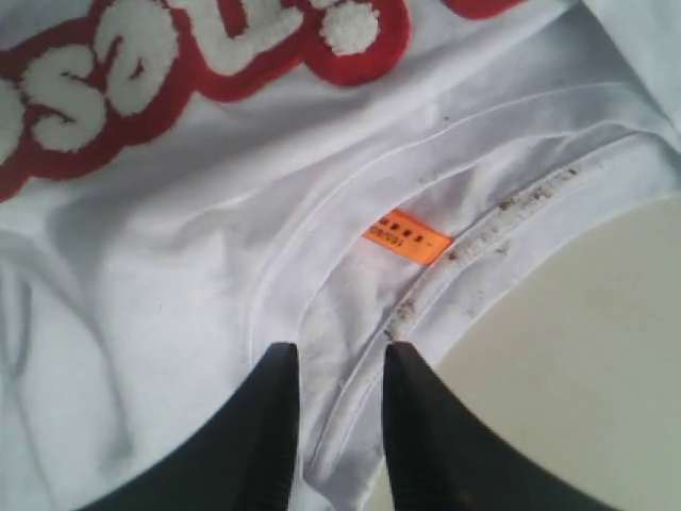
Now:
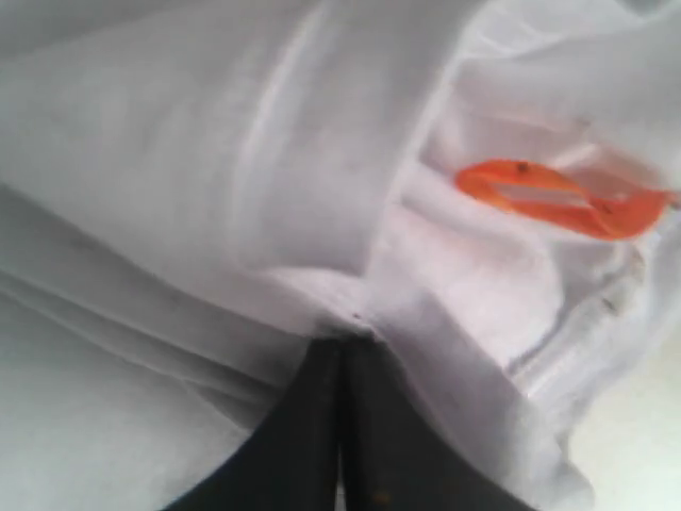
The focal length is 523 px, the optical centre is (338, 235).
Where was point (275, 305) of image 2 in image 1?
[350, 292]
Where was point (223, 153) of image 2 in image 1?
[321, 214]
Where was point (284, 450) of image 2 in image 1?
on the gripper
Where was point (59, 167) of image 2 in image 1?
[250, 225]
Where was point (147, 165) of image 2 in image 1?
[287, 221]
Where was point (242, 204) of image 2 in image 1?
[331, 239]
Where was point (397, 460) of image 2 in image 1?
on the gripper
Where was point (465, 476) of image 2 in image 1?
on the gripper
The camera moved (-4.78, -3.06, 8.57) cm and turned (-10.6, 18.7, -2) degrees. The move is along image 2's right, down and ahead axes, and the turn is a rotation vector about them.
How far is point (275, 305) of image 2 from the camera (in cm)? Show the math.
Match in image 1: (350, 292)
Lens distortion: small
With the camera's turn undone = (350, 292) rotated by (10.6, -18.7, 2) degrees = (174, 192)
Parallax in y = 192 - 305 = -113 px
Pixels from centre = 192 - 235 = -43 px
Depth = (focal length * move down - pixels from centre * move ahead) / parallax = (523 * (-3.06) - (-43) * 8.57) / (-113) = (-1600.38 - (-368.51)) / (-113) = -1231.87 / (-113) = 10.9 cm
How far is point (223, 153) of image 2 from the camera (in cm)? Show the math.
Match in image 1: (321, 214)
Lens distortion: small
With the camera's turn undone = (321, 214) rotated by (10.6, -18.7, 2) degrees = (141, 106)
Parallax in x = 141 - 223 = -82 px
Pixels from centre = 141 - 338 = -197 px
Depth = (focal length * move right - pixels from centre * move ahead) / parallax = (523 * (-4.78) - (-197) * 8.57) / (-82) = (-2499.94 - (-1688.29)) / (-82) = -811.65 / (-82) = 9.9 cm
